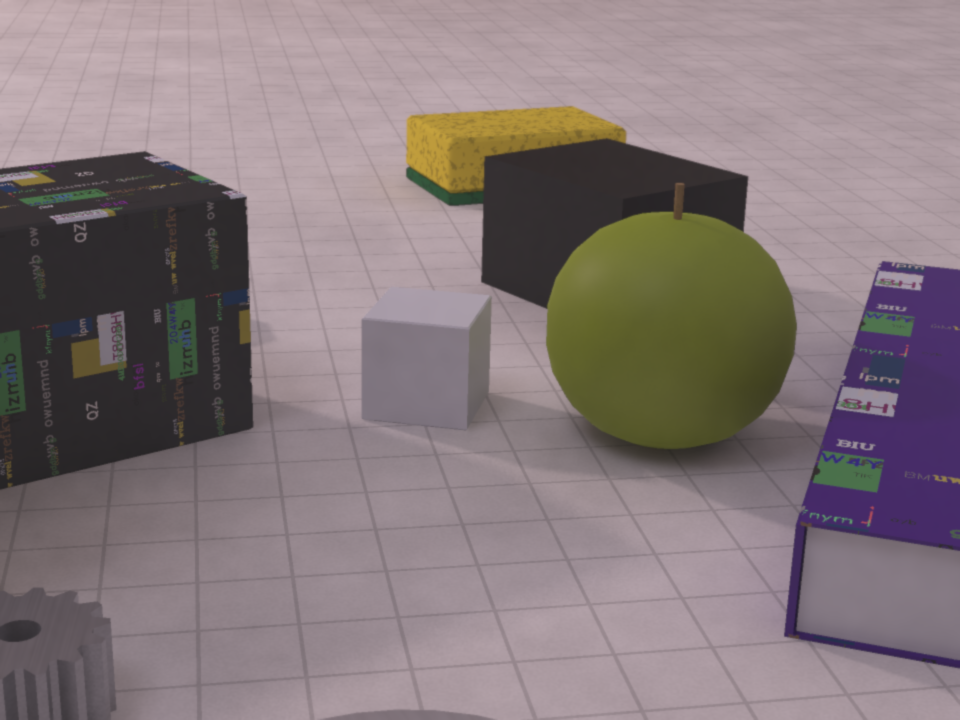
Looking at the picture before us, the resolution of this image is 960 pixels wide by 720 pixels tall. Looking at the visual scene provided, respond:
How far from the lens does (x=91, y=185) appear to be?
17.32 inches

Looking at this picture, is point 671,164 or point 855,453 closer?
point 855,453

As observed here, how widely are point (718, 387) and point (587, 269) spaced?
0.050 meters

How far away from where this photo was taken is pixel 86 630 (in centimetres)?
30.9

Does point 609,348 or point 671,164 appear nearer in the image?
point 609,348

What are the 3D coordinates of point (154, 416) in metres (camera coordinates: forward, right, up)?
(0.438, -0.093, -0.016)

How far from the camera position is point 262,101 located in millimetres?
942

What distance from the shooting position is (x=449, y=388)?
0.460m

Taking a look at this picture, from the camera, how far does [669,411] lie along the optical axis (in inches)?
16.73

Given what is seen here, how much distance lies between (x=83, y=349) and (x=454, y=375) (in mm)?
108

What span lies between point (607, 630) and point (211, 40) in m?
0.893

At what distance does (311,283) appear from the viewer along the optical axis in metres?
0.598

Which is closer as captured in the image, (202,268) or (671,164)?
(202,268)

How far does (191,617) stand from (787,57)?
899 millimetres

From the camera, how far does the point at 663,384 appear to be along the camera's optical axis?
1.379 ft

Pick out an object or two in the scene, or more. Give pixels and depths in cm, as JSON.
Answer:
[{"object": "cube", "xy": [426, 357], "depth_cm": 45.8}]

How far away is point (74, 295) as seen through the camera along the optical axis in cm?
41.3

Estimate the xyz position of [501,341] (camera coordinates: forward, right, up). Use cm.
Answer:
(54.0, 0.8, 0.6)
